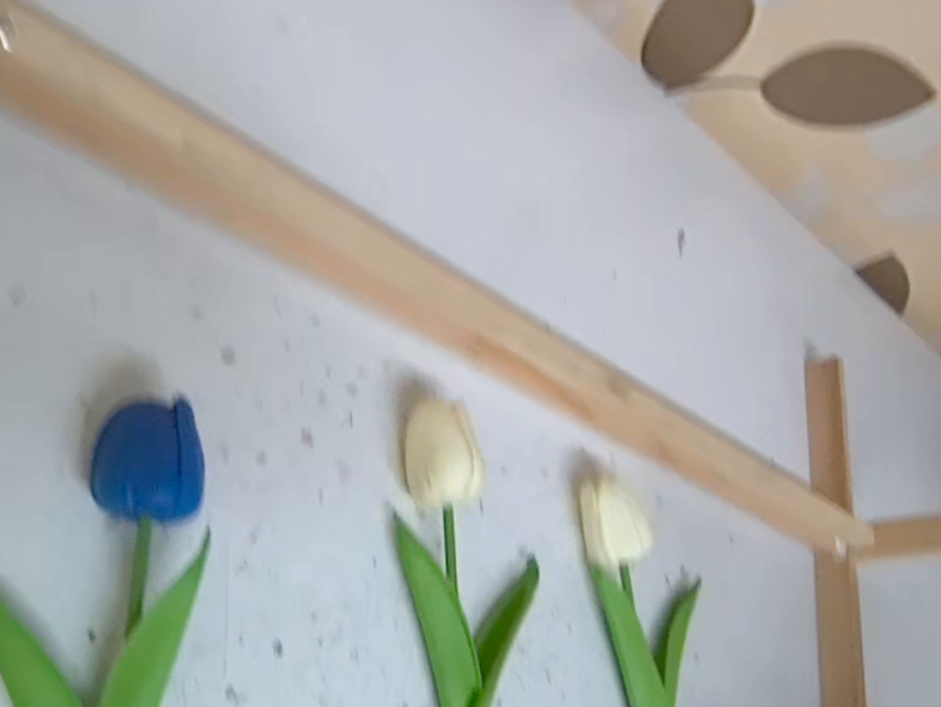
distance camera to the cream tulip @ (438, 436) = 0.346 meters
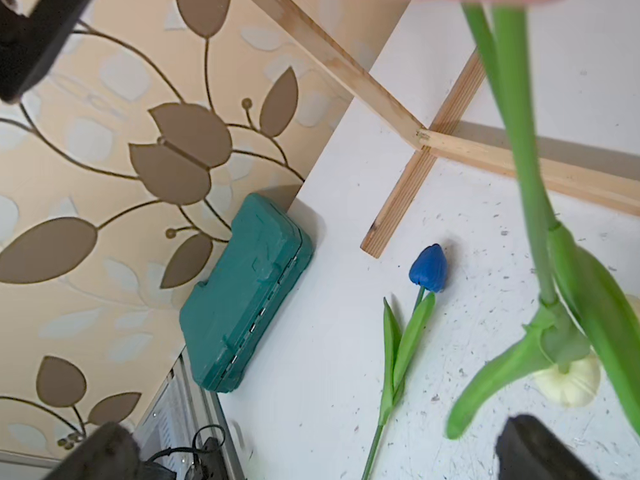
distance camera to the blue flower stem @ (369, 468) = 0.391 meters
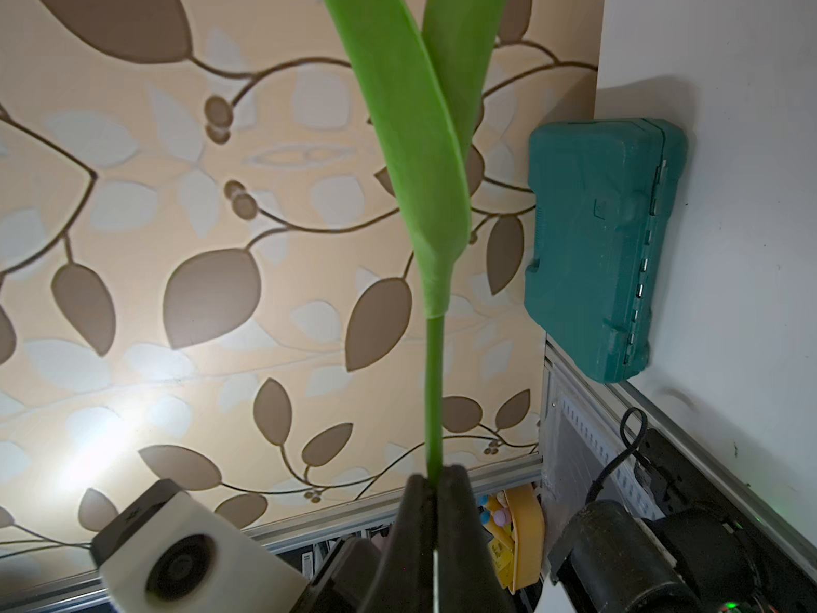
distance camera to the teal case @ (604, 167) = 0.311 meters
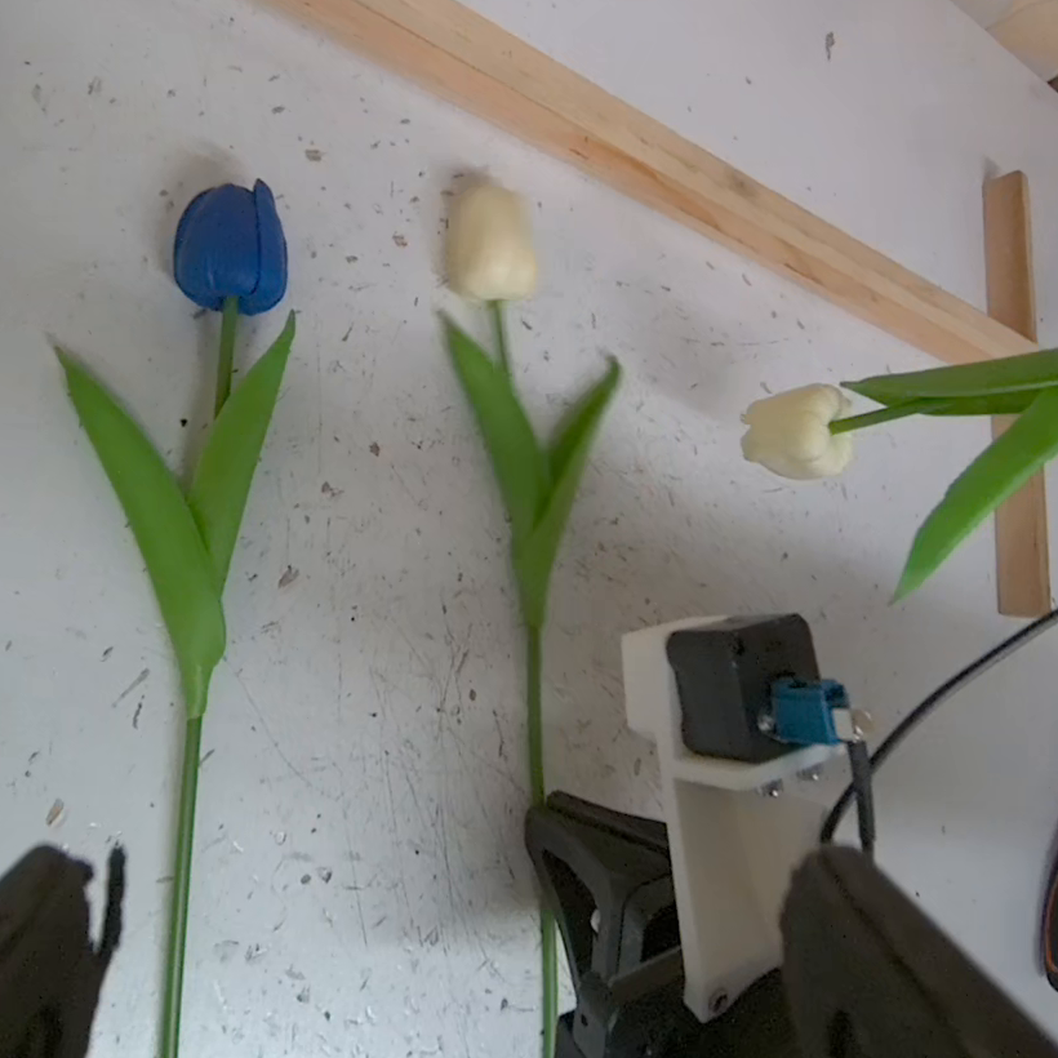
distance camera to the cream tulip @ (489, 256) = 0.360 meters
